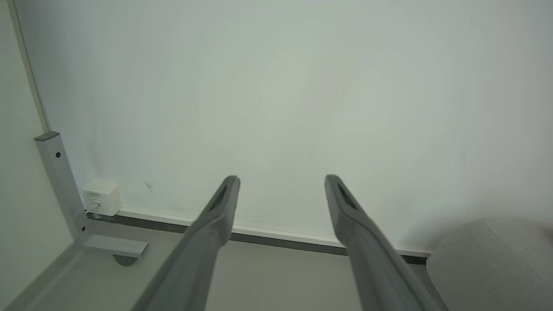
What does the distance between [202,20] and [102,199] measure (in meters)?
0.592

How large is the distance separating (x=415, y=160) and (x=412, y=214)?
0.203 metres

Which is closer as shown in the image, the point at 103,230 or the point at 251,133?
the point at 251,133

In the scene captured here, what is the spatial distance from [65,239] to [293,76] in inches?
27.93

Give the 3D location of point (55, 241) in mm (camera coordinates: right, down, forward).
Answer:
(-539, 186, 487)

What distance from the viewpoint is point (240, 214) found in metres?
0.703

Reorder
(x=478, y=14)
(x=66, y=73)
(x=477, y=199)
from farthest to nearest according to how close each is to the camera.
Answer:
1. (x=477, y=199)
2. (x=66, y=73)
3. (x=478, y=14)

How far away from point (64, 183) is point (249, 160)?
1.462 ft

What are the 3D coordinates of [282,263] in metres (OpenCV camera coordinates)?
(0.022, 0.331, 0.703)

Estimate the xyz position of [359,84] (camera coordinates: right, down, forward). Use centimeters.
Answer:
(20.2, -19.5, 50.6)

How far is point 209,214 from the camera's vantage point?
0.083 metres

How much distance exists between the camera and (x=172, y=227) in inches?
28.53

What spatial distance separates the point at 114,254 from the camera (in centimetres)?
57.0

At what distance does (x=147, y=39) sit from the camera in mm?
476

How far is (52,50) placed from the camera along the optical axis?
488 millimetres

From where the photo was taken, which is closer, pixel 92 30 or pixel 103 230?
pixel 92 30

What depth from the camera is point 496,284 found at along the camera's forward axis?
0.431 metres

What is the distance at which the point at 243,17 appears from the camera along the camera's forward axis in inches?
17.74

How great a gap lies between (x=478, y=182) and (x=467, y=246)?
224 millimetres

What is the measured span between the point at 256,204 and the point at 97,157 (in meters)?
0.500

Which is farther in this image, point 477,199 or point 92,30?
point 477,199

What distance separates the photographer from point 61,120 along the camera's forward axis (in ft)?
1.867

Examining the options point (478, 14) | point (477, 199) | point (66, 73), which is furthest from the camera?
point (477, 199)
